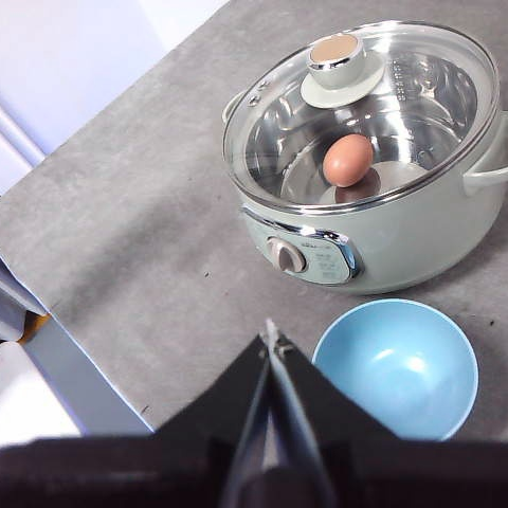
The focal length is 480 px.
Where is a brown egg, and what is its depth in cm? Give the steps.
Pixel: (346, 161)
Opposite edges: (335, 184), (360, 135)
Apparent size = sqrt((360 - 335)^2 + (184 - 135)^2) = 55 px
Actual size: about 5.3 cm
Distance from the camera = focal length * actual size / apparent size = 480 * 5.3 / 55 = 46.3 cm
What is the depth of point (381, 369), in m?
0.395
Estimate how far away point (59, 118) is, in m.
1.468
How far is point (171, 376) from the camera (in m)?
0.481
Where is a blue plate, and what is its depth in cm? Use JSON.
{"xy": [396, 355], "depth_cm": 39.5}
